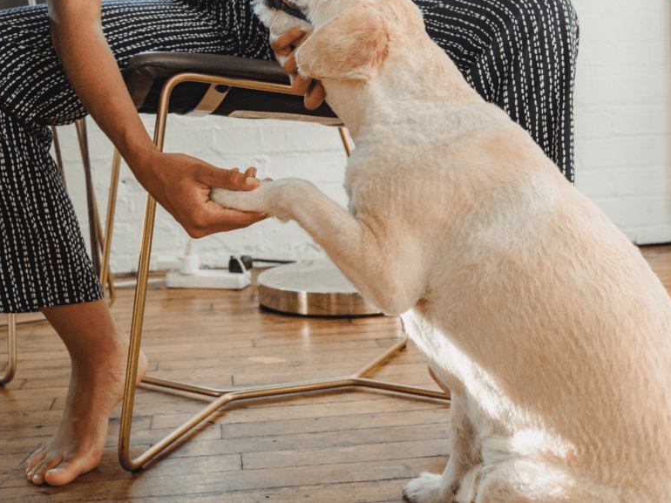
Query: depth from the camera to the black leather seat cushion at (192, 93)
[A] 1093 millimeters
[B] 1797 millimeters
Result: A
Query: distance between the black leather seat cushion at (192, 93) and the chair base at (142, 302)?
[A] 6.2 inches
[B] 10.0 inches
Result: B
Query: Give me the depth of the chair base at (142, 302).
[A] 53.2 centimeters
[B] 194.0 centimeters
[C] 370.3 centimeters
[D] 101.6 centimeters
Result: D
